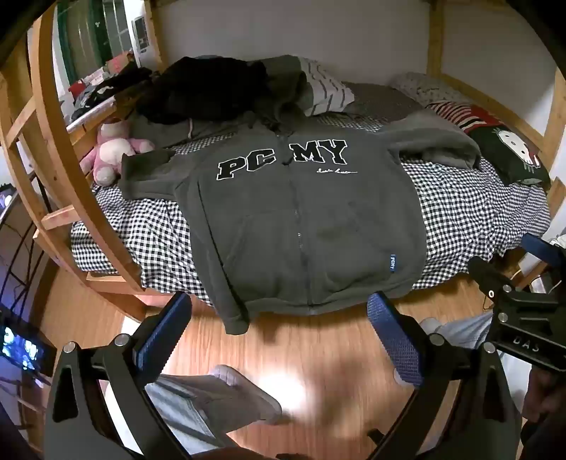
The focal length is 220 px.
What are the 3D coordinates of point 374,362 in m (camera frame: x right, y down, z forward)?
(0.426, 0.579, 0.784)

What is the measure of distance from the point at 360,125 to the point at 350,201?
19.29 inches

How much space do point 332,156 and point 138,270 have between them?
2.285ft

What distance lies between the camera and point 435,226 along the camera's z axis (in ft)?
1.697

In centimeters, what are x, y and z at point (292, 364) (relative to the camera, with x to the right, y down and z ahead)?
(5.3, 57.2, 82.1)

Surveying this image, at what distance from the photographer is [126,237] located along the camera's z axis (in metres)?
0.511

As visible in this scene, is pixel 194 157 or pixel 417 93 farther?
pixel 417 93

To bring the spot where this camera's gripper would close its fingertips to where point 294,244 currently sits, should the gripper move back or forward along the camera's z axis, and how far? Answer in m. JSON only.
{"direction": "forward", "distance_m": 0.393}

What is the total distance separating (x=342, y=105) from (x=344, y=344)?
112.8 cm

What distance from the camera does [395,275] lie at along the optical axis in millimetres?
532

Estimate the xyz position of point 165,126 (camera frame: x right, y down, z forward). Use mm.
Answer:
(-545, -510, 831)

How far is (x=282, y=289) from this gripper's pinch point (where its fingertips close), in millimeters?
430

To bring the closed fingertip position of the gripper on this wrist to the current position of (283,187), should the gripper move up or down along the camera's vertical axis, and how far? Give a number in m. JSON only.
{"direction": "up", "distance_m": 0.163}

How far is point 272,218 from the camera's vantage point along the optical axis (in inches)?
21.20

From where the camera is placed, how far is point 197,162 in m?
0.690

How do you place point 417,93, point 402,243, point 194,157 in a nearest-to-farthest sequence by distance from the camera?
point 402,243 → point 194,157 → point 417,93

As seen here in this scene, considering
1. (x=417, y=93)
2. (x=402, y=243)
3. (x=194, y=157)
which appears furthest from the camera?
(x=417, y=93)

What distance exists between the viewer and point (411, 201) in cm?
54.3

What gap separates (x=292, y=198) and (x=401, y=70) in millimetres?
1467

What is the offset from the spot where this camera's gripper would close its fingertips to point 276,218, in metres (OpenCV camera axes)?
(-0.009, -0.075, 0.409)

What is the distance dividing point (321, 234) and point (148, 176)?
24.94 inches

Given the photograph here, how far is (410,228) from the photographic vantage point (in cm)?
51.9

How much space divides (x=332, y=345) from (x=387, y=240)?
1.958ft

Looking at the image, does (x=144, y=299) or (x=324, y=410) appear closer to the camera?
(x=324, y=410)

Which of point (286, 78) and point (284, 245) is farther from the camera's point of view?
point (286, 78)

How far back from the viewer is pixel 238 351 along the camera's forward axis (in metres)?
0.868

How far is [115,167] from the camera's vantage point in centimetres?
67.0
